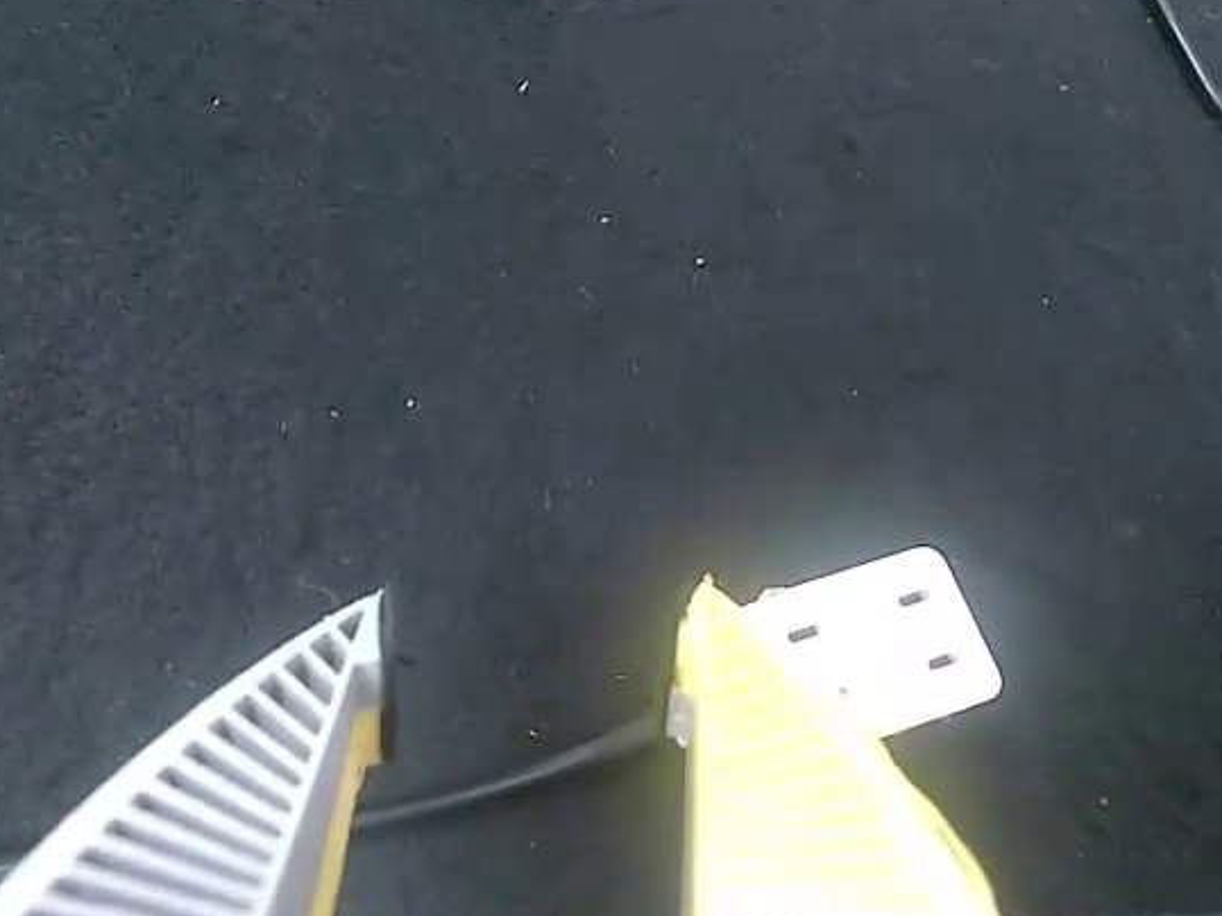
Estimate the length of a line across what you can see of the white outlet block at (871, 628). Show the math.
Actual size ≈ 2.9 cm
Edge pixels: (851, 568), (905, 728)
Size in pixels = √((905 − 851)² + (728 − 568)²) = 169 px
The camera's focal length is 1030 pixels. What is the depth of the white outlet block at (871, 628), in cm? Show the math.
Depth = focal length × actual size / size in pixels = 1030 × 2.9 / 169 = 17.7 cm
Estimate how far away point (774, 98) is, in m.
0.259
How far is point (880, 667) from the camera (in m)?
0.181
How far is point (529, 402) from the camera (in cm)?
21.4
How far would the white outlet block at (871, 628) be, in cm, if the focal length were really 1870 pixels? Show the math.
Depth = focal length × actual size / size in pixels = 1870 × 2.9 / 169 = 32.1 cm
